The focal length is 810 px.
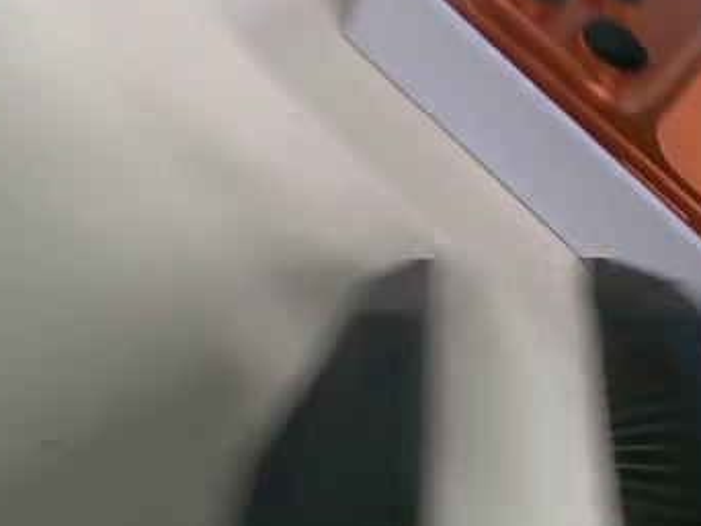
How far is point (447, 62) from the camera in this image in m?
0.136

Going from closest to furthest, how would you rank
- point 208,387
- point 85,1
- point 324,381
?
point 324,381, point 208,387, point 85,1

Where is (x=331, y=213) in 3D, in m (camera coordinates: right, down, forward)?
(-0.003, -0.008, 0.124)

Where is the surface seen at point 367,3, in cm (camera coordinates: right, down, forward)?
(0.3, -4.6, 14.0)

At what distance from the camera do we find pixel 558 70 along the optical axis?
0.132 m

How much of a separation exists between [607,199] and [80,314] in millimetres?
82

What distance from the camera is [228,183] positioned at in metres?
0.120

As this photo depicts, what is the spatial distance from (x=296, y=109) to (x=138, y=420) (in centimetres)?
5.8

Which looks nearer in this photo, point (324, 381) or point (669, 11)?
point (324, 381)

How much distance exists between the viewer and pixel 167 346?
0.341 feet

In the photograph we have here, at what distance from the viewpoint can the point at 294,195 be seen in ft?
0.404

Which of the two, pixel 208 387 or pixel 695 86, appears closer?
pixel 208 387

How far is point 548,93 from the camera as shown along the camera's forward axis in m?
0.132

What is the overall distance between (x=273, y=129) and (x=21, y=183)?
3.8 centimetres

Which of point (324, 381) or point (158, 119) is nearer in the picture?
point (324, 381)

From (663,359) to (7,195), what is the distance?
82 mm

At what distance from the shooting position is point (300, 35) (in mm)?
143

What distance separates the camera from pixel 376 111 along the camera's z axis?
0.140 m

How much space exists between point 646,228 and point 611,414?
59mm

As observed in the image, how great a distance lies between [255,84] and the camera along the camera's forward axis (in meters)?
0.133

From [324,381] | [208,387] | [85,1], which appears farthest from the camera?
[85,1]

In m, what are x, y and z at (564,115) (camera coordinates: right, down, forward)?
(0.035, -0.024, 0.130)

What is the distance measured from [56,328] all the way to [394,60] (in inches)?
2.91
